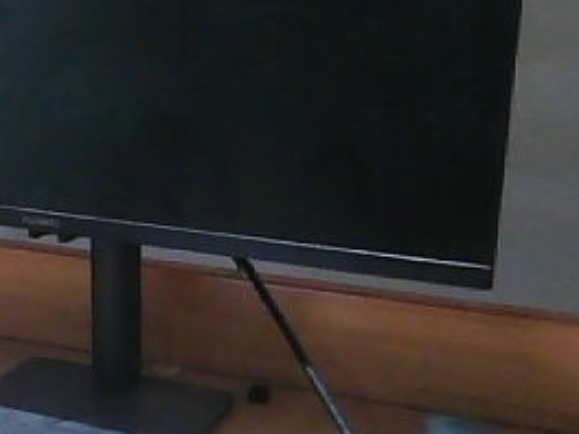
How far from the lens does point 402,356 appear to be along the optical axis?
0.79 m

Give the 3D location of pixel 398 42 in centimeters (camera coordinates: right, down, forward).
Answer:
(5.6, -9.2, 58.2)

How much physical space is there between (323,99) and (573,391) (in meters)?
0.30

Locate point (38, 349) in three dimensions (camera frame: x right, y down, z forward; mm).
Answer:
(-204, 108, 863)

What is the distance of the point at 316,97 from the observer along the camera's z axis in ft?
1.96

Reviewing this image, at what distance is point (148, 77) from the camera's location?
2.054 feet

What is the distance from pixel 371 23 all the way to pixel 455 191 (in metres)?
0.10

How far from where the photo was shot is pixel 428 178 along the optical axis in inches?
23.12

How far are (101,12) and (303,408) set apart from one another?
1.085 ft

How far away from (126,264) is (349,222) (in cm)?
21.3

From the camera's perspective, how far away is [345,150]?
59.9cm

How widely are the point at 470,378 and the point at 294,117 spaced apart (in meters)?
0.27

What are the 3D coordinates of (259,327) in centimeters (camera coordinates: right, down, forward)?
(-2.2, 8.3, 81.6)

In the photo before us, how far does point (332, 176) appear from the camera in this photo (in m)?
0.60

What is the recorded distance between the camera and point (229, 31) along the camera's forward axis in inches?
23.91

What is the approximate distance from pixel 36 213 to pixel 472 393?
13.07 inches

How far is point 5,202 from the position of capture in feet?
2.19

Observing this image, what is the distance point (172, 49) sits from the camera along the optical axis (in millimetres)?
619
